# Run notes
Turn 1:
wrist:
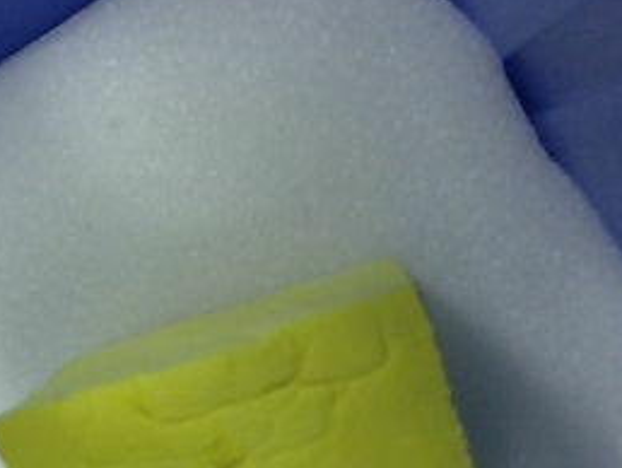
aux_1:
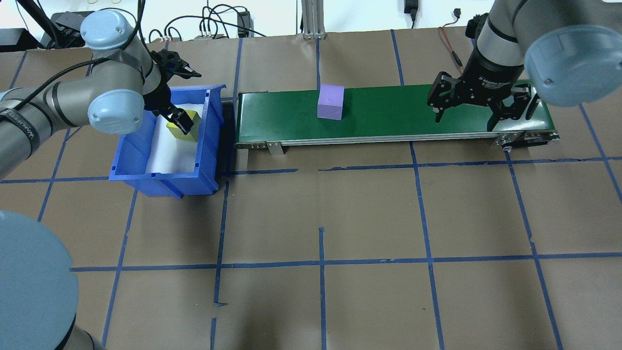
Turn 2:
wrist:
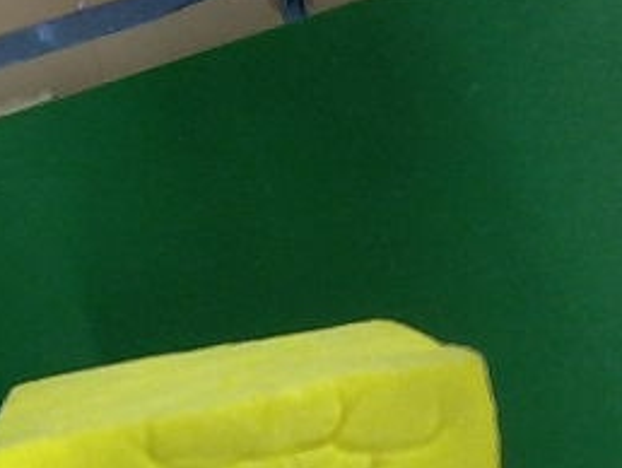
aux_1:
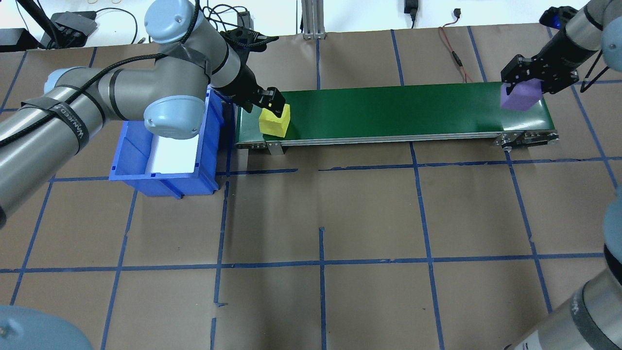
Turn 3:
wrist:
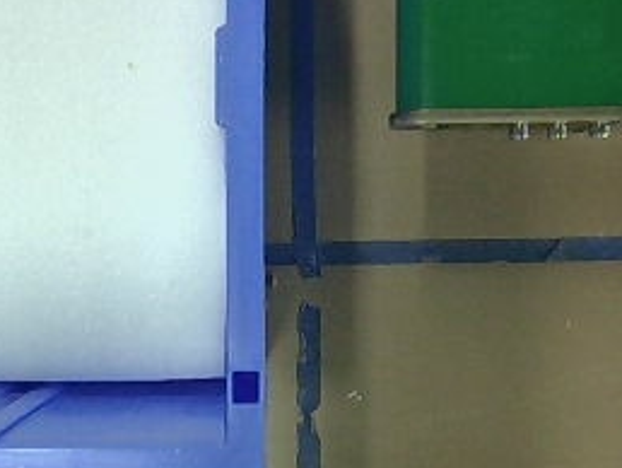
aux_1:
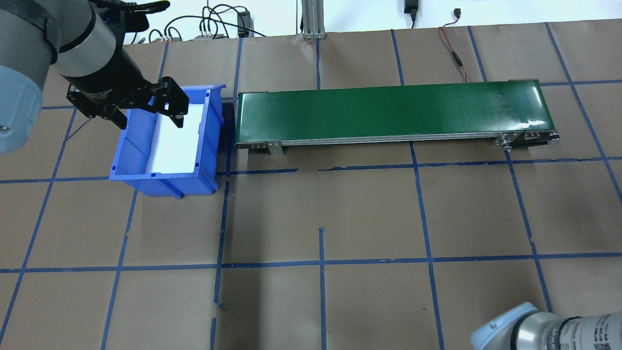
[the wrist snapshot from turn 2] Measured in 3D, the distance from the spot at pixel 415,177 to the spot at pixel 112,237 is 7.5 cm.
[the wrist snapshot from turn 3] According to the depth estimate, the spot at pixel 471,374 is 47.3 cm from the camera.
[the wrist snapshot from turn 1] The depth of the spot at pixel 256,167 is 20.3 cm.
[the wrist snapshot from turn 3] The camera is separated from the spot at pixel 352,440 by 47.0 cm.
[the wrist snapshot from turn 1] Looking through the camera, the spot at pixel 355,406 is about 14.7 cm away.
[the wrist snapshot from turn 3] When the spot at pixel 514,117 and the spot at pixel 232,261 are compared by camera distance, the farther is the spot at pixel 514,117.
